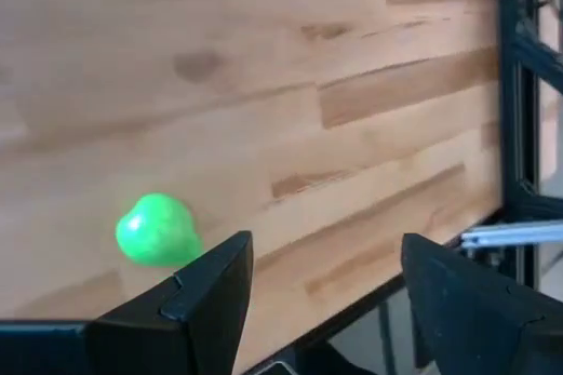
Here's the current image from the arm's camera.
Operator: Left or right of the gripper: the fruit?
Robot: left
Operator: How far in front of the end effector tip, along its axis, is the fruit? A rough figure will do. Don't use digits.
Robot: ten centimetres
